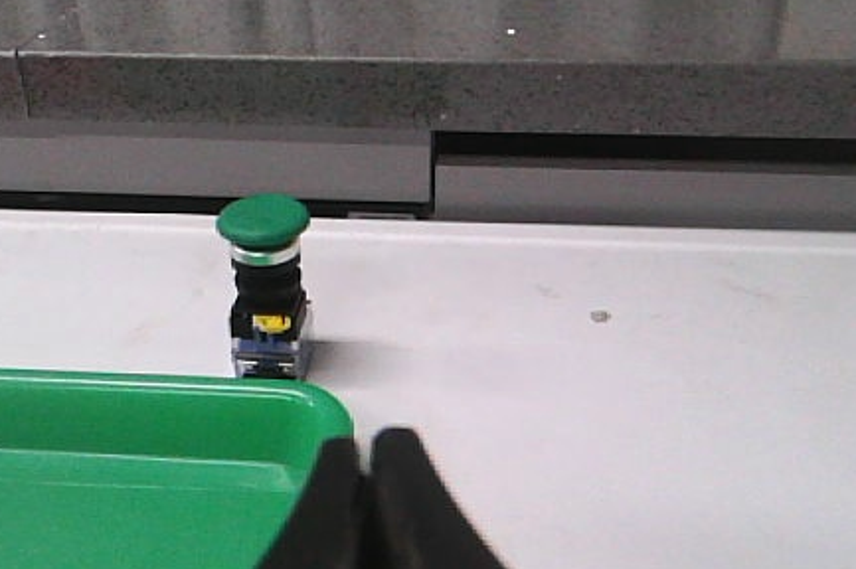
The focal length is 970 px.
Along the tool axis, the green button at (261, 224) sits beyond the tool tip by 27.0cm.
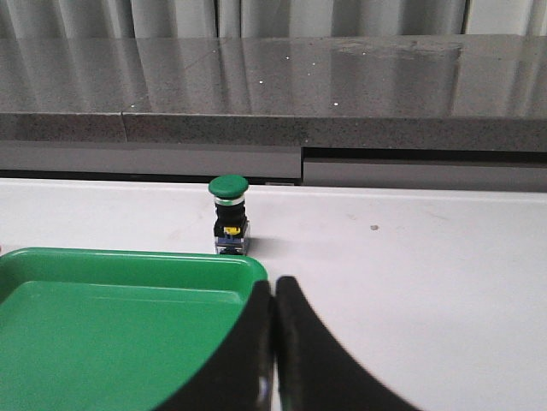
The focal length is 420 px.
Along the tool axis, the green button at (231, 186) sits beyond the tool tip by 27.2cm.
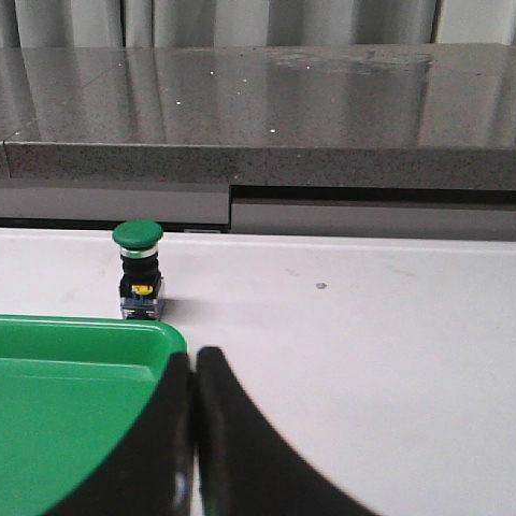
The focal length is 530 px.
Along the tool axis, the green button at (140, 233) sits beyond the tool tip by 27.2cm.
